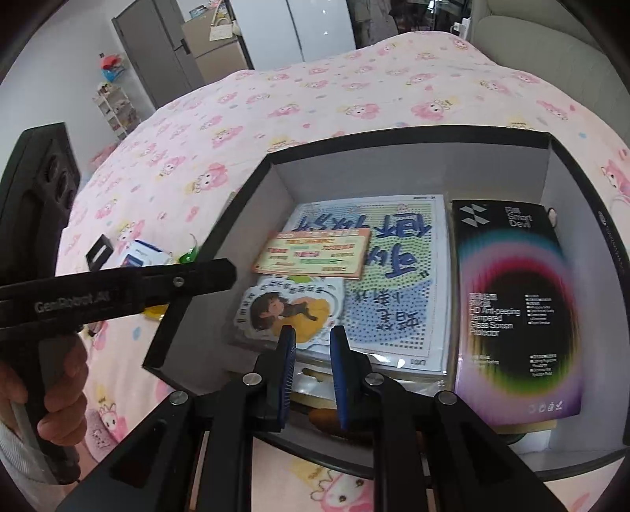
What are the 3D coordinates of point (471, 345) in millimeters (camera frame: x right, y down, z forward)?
(98, 47, 121)

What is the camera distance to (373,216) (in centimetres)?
22.1

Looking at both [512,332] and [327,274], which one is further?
[327,274]

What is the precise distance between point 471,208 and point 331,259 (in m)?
0.135

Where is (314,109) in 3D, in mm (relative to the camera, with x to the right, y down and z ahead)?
(6, -374, 479)

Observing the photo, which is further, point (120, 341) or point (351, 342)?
point (120, 341)

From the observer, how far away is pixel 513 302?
0.120m

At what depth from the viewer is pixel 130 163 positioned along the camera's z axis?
0.624 meters

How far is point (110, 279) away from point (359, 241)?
0.185 metres

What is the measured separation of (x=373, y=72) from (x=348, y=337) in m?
0.812

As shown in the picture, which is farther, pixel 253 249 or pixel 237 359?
pixel 253 249

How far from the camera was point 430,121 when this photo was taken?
32.3cm

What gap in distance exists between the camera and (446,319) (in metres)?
0.140

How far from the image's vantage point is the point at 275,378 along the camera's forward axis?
7.9cm

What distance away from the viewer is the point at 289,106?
0.522 metres

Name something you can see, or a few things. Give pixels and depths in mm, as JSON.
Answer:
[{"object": "Smart Devil screen protector package", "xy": [516, 307], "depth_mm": 117}, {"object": "dotted sheet", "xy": [398, 284], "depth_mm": 171}]

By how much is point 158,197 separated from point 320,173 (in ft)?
1.234

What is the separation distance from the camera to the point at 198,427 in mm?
60
